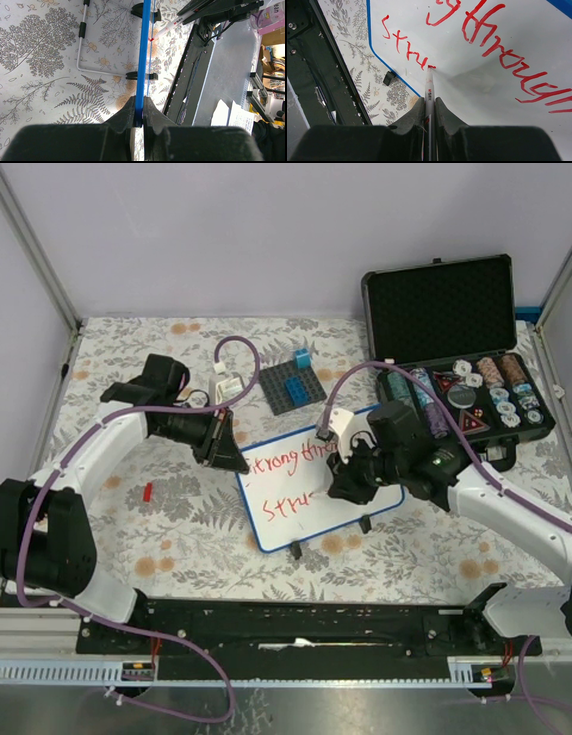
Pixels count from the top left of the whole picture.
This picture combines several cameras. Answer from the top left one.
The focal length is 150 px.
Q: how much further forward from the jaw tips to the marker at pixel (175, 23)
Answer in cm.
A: Roughly 13.1 centimeters.
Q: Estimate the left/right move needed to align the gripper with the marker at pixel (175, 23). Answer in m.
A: Right 0.052 meters.
